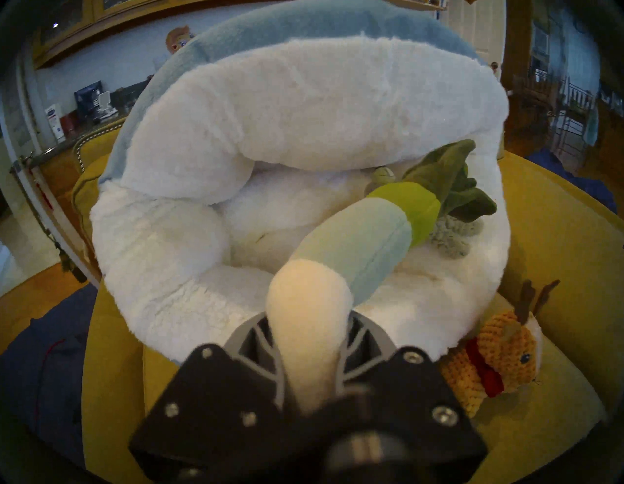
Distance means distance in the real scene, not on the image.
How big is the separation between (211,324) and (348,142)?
0.200 meters

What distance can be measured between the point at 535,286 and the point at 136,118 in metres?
0.582

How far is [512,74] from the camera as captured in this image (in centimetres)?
208.5

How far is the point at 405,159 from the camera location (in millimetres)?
298

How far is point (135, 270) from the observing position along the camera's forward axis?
187 millimetres

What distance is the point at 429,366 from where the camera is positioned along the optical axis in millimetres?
73

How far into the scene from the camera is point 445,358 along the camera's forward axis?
0.230 metres

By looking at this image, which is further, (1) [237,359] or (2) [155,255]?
(2) [155,255]

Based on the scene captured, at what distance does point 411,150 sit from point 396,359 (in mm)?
255

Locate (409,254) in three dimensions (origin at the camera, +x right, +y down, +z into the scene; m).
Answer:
(0.118, 0.015, 0.285)

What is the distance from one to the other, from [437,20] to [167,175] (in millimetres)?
281

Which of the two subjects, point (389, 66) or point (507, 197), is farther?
point (507, 197)

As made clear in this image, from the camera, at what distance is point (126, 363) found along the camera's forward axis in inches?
13.88

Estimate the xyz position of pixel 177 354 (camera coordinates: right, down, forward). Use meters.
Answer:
(-0.111, 0.093, 0.182)

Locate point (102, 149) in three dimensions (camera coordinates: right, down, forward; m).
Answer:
(-0.504, -0.225, 0.484)

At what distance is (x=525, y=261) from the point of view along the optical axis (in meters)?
0.385

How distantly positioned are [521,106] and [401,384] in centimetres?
378.1

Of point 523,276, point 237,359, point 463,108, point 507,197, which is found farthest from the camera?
point 507,197

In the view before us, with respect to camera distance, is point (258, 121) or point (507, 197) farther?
point (507, 197)

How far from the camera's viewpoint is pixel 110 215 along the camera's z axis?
0.187 m

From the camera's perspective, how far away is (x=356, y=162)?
0.849 ft

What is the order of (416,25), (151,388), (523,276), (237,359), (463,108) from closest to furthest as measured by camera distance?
(237,359) < (416,25) < (463,108) < (151,388) < (523,276)

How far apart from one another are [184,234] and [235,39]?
171 millimetres
